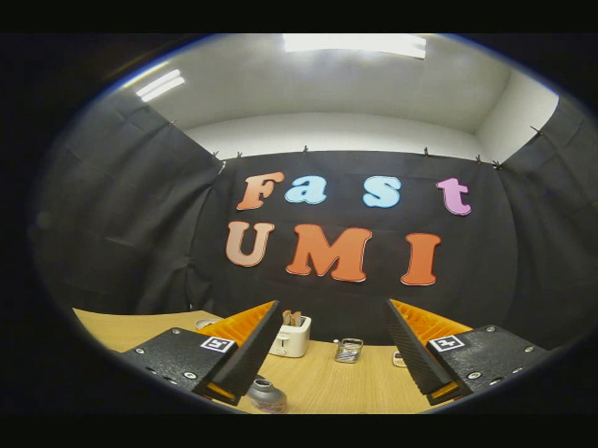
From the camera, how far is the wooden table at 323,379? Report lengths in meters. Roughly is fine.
0.44
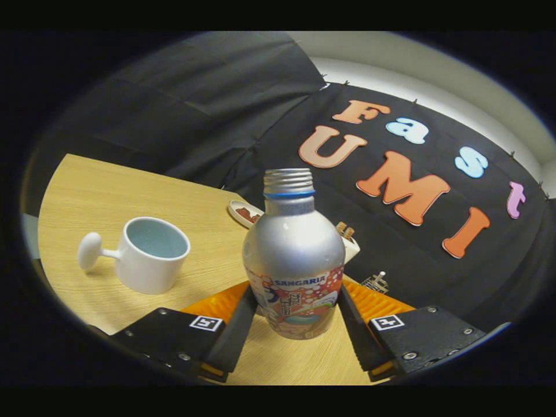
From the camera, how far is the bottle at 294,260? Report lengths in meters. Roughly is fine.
0.09
